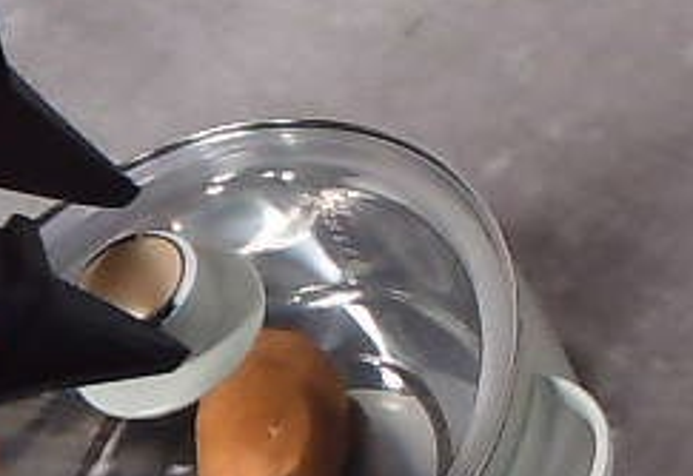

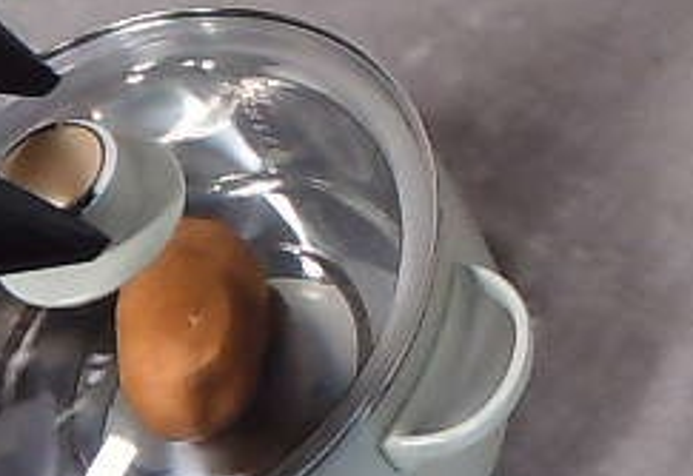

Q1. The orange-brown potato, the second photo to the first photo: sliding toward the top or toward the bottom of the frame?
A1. toward the bottom

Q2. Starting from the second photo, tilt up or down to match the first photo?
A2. up

